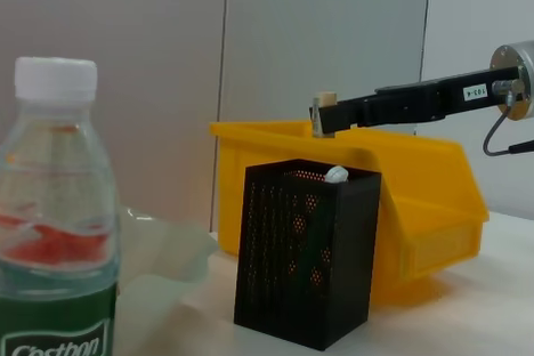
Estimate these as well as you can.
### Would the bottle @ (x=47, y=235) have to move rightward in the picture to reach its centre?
yes

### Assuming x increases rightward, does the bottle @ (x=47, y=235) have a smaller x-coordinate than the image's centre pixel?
yes

